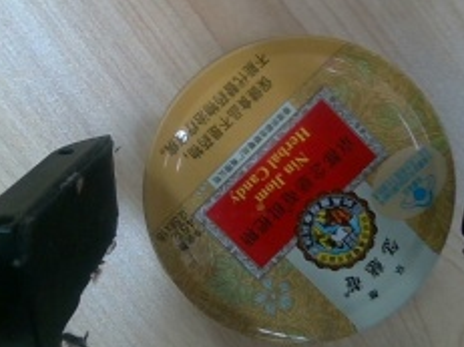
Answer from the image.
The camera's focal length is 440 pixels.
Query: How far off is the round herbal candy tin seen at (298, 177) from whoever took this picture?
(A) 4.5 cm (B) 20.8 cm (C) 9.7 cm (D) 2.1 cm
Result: C
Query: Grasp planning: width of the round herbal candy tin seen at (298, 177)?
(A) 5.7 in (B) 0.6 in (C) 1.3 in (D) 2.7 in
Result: D
